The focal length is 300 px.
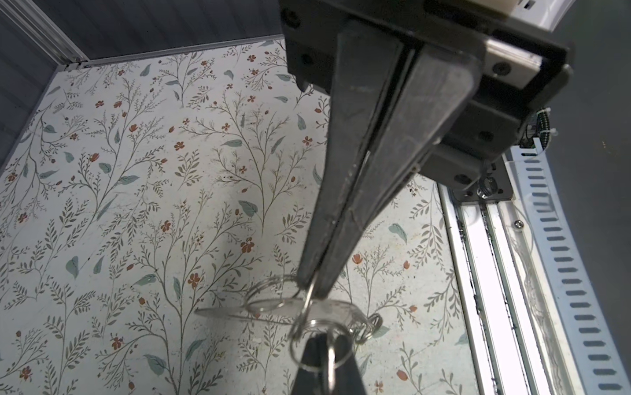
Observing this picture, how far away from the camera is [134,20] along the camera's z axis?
0.61 metres

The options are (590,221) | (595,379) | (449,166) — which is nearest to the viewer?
(449,166)

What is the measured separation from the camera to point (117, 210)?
451 mm

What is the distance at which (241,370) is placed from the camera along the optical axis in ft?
1.09

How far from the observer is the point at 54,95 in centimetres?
59.2

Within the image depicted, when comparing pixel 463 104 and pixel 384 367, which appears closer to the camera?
pixel 463 104

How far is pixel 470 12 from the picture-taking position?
0.10 m

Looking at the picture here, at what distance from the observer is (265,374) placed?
1.072 feet

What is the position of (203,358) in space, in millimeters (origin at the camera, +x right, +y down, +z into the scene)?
(-125, 167, 345)

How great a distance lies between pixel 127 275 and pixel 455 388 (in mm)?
406

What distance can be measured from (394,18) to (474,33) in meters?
0.03

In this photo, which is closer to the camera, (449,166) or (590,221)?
(449,166)

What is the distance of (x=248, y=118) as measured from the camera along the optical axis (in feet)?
1.57

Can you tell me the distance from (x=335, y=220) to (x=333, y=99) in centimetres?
3.5

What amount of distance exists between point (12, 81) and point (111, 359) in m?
0.55

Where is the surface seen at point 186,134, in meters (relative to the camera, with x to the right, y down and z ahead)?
(-0.210, -0.097, 0.490)

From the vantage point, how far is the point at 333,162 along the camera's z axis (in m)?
0.09

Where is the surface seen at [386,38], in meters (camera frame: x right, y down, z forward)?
(0.023, -0.047, 0.091)

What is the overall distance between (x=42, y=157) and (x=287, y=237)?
46.8cm

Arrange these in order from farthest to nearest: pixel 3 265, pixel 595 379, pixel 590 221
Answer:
pixel 3 265 → pixel 590 221 → pixel 595 379

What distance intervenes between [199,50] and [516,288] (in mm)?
624

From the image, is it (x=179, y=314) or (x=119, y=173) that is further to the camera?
(x=119, y=173)

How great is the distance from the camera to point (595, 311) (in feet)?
0.96
